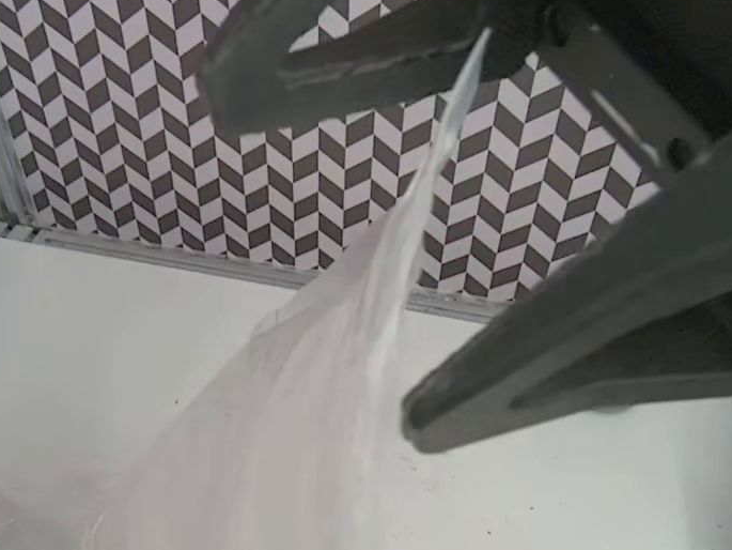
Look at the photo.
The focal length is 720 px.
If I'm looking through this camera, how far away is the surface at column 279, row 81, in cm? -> Approximately 13.8 cm.
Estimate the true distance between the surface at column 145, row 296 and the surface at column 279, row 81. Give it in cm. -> Approximately 53.5 cm.
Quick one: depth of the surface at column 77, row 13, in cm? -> Approximately 61.1 cm.
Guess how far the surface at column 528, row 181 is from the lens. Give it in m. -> Approximately 0.633 m.
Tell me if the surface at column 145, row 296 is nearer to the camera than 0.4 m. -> No.
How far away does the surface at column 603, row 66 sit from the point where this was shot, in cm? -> Approximately 14.8 cm.
